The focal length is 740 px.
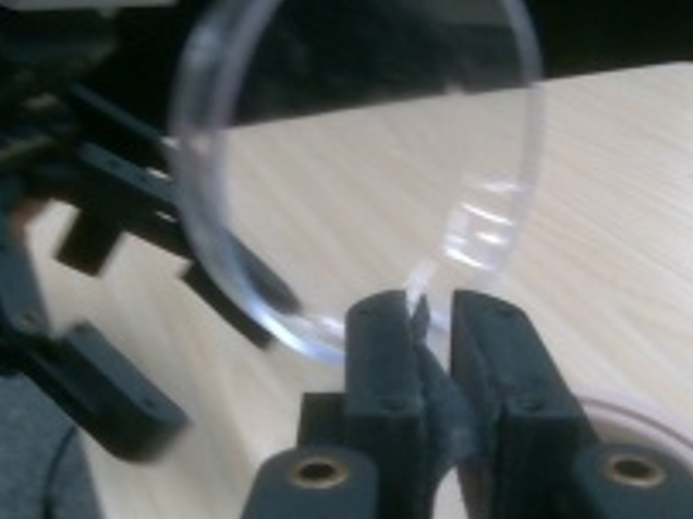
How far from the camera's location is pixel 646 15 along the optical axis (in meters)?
1.279

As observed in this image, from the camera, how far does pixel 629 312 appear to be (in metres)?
0.348

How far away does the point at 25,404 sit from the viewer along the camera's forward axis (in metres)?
1.141

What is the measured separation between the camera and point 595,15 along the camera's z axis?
121.2 centimetres

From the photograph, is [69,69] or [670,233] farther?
[670,233]

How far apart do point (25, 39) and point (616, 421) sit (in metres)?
0.178

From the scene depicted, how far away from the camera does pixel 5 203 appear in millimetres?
214

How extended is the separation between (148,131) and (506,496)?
0.212m

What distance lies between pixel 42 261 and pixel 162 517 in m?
0.180

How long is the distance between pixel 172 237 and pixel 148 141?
0.114ft

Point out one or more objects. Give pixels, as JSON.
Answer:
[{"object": "lid", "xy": [363, 131]}]

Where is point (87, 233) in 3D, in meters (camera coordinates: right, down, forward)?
(-0.092, -0.009, 0.265)

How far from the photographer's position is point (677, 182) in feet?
1.538

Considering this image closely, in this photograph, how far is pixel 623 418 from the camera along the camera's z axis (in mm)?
154

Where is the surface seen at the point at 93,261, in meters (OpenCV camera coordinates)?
(-0.091, 0.001, 0.270)

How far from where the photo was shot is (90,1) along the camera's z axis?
0.207 m
